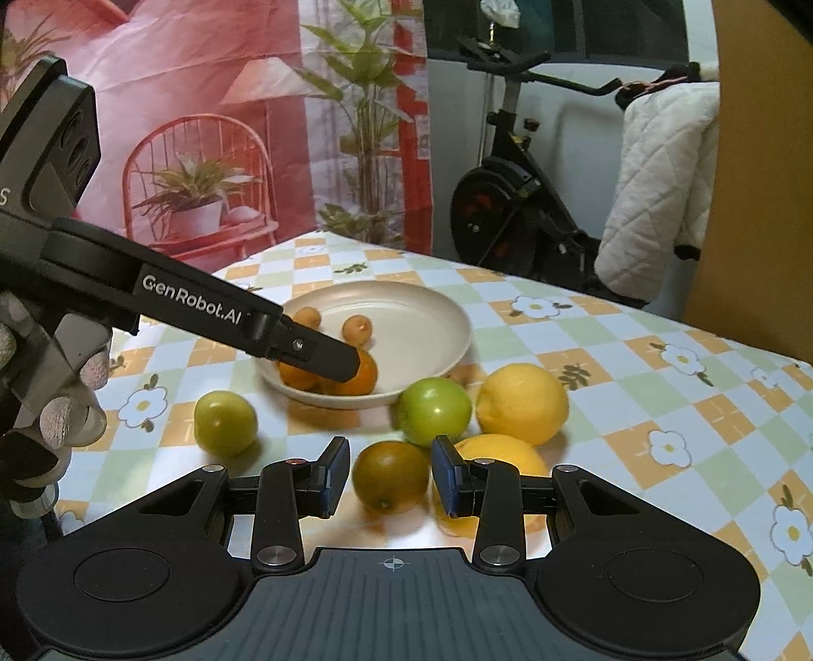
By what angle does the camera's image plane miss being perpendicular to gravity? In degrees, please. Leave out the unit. 59
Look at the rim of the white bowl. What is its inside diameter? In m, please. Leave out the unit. 0.187
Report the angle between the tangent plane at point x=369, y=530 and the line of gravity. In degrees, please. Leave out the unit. 90
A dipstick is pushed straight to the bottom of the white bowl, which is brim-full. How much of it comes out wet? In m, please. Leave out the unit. 0.021
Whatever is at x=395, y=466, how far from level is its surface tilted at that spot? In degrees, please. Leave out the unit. 18
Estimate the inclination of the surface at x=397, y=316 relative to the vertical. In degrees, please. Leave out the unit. 85
